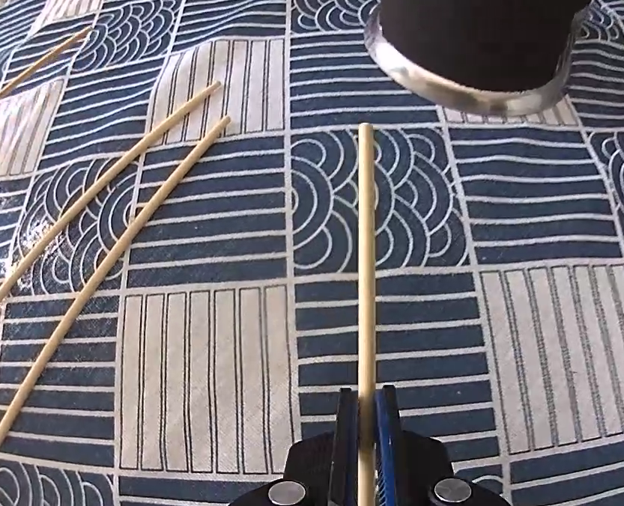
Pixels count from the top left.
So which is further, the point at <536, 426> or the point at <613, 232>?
point at <613, 232>
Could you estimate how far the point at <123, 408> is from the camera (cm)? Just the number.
16.8
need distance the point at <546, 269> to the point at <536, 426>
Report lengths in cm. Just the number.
6.4
